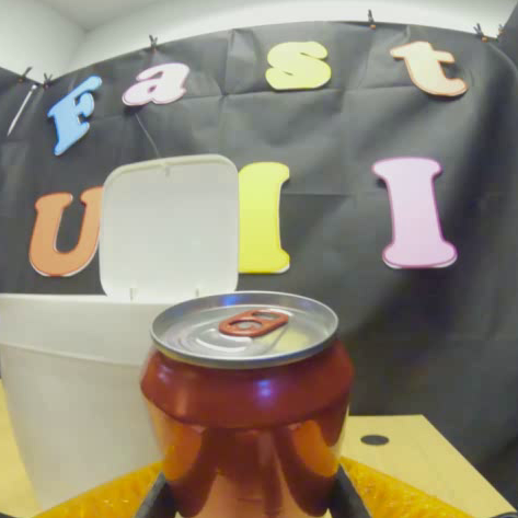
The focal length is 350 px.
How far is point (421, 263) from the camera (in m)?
0.700
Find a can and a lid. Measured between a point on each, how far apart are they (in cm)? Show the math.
Can: at (245, 375), depth: about 8.2 cm
Lid: at (250, 327), depth: about 9.8 cm
Offset in the image plane: about 1.2 cm
Depth offset = 9.8 - 8.2 = 1.6 cm
Distance = sqrt(offset in the image plane^2 + depth offset^2) = sqrt(1.2^2 + 1.6^2) = 2.0 cm
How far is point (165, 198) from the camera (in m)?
0.400
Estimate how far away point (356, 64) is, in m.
0.747
